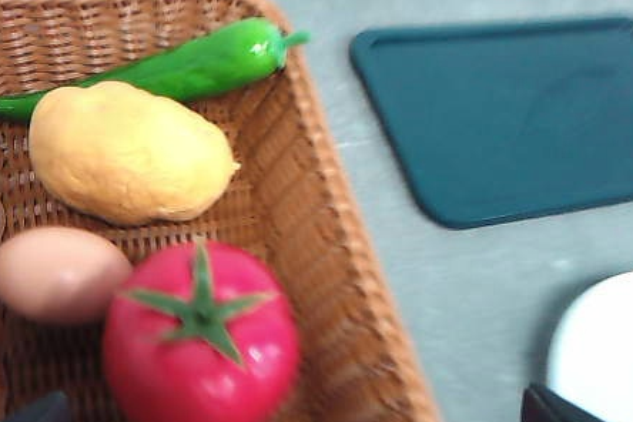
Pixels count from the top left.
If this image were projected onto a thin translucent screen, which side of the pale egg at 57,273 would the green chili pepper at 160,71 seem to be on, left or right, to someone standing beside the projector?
right

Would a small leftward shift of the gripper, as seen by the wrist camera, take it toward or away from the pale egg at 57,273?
toward

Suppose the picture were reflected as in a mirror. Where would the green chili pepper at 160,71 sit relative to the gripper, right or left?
right

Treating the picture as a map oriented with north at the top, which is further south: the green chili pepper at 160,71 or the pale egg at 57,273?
the pale egg

